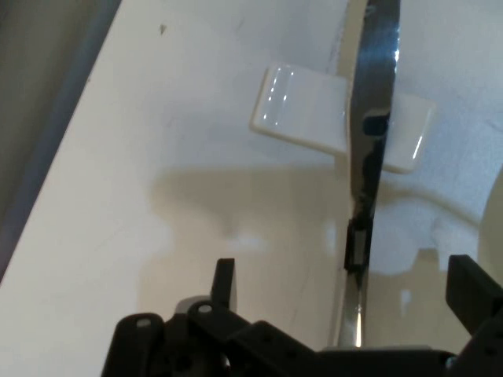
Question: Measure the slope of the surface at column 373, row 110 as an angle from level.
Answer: 7°

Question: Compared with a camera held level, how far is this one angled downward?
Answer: 78°

